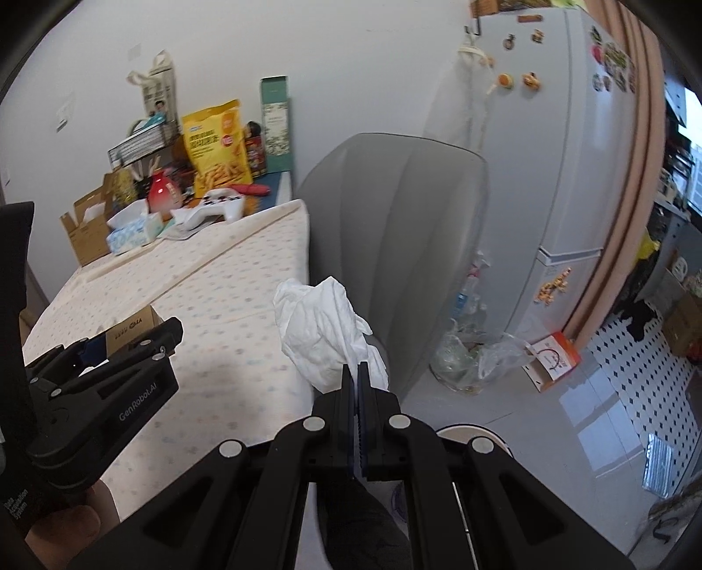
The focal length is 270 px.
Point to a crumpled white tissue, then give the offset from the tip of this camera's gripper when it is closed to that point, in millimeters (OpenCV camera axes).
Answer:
[327,326], offset (-13, -23, 9)

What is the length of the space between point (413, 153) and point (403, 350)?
0.399 meters

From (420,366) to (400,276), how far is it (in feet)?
0.593

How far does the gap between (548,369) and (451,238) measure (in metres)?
0.939

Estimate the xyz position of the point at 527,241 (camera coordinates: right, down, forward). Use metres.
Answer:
(0.606, -0.203, 0.768)

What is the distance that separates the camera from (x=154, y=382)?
0.091 m

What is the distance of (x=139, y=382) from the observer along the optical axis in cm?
8.1

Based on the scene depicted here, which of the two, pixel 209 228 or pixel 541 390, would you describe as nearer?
pixel 209 228

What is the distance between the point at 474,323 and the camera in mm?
1058

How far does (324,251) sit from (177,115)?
31.60 inches

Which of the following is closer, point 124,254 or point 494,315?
point 124,254

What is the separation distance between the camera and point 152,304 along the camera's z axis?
0.338 metres

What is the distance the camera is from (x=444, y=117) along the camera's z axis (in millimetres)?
828

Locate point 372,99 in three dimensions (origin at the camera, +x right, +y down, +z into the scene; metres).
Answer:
(0.080, -0.740, 0.785)

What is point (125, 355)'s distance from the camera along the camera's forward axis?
0.321ft

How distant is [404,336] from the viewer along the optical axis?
1.679ft

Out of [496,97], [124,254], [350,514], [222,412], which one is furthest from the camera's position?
[496,97]

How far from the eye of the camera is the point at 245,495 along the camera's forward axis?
0.057m
